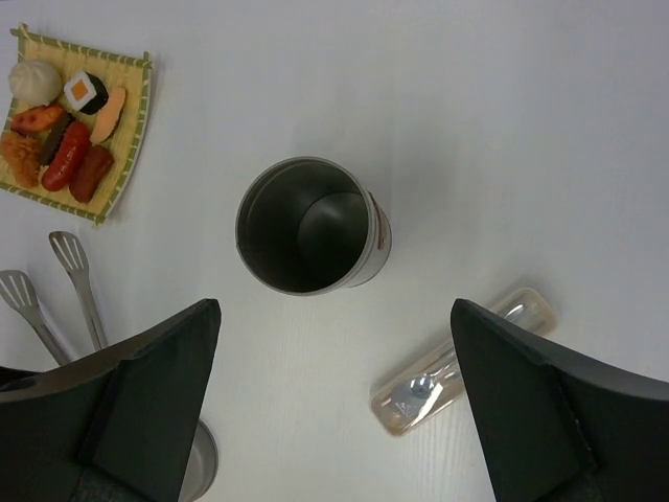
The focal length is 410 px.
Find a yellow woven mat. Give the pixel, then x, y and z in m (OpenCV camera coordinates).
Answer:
(131, 126), at (-0.262, -0.163, 0.512)

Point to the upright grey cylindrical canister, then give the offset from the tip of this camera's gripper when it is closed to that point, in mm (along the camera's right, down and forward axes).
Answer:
(308,225), offset (-32, -53, 311)

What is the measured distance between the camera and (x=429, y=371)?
0.417m

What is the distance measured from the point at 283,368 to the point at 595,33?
47.7 cm

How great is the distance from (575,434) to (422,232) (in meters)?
0.370

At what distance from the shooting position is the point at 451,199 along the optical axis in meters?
0.430

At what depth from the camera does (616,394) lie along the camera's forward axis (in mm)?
63

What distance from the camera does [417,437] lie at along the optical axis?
1.406 feet

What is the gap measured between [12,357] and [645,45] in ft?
2.722

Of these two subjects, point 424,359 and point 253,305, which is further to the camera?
point 253,305

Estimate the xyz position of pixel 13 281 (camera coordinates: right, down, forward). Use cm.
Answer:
(-44.3, 3.6, 55.0)

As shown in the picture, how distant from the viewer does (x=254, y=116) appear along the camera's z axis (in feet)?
1.583

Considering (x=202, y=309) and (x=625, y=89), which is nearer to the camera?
(x=202, y=309)

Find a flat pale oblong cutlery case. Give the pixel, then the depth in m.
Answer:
[440,384], 0.413 m

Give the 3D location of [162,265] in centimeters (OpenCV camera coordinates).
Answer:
(-21.7, 1.2, 50.2)

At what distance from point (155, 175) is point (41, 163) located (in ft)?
0.501

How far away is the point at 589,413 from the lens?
2.68 inches

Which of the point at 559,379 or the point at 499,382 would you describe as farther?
the point at 499,382

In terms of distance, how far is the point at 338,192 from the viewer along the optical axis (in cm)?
45.2

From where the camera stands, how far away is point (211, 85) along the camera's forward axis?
0.496 m
